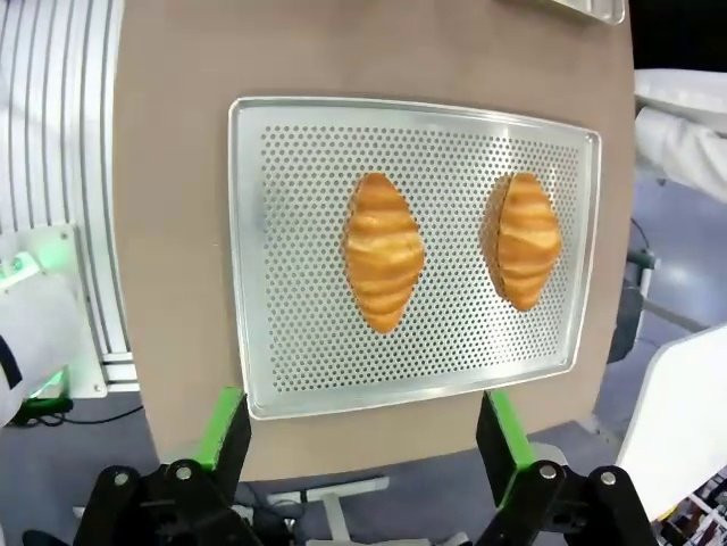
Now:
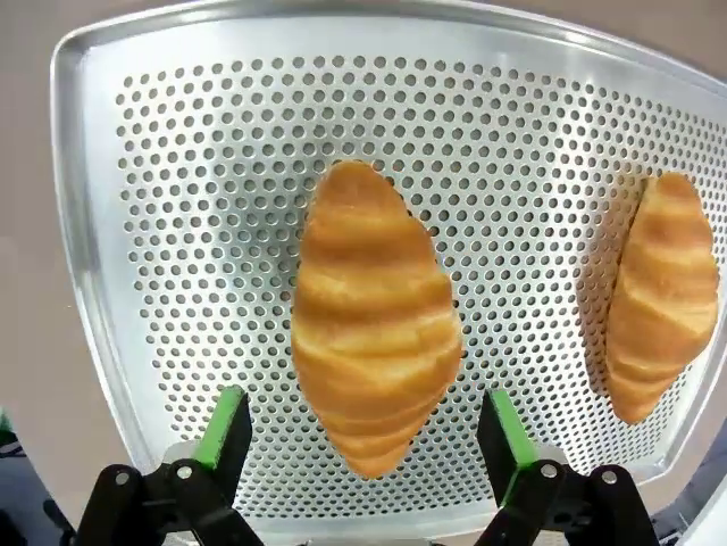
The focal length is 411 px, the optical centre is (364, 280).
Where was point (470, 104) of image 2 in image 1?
[421, 148]
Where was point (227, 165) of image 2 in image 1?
[318, 173]
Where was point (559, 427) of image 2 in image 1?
[482, 318]
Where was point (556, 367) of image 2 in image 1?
[473, 278]
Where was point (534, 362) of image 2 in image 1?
[460, 274]
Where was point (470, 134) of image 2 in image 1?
[421, 162]
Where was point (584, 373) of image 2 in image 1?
[490, 283]
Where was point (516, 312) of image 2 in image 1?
[448, 245]
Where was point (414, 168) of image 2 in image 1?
[398, 177]
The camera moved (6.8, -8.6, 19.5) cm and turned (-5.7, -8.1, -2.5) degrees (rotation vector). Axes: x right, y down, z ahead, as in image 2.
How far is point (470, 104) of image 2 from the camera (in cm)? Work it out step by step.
In image 1: (421, 148)
Lens distortion: too large to triangulate
Depth by eye ≈ 15.6 cm
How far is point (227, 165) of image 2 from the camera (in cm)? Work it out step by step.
In image 1: (318, 173)
Lens distortion: too large to triangulate
Depth by eye ≈ 15.5 cm
